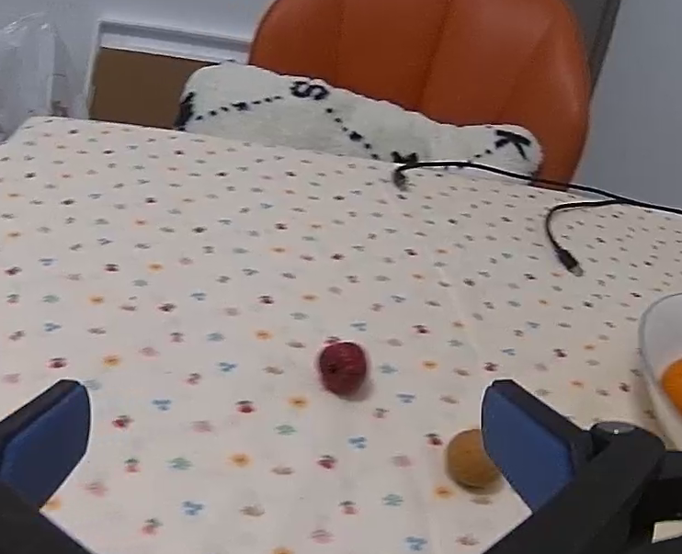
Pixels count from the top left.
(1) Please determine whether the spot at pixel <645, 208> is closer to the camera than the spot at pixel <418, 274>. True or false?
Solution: False.
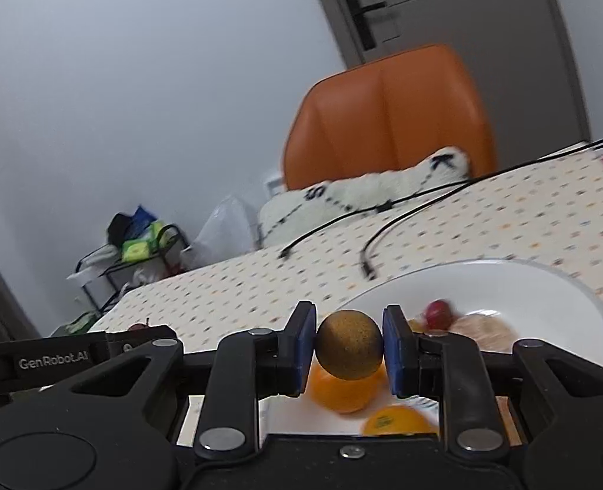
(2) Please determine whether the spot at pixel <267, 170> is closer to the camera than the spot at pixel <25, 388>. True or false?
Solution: False.
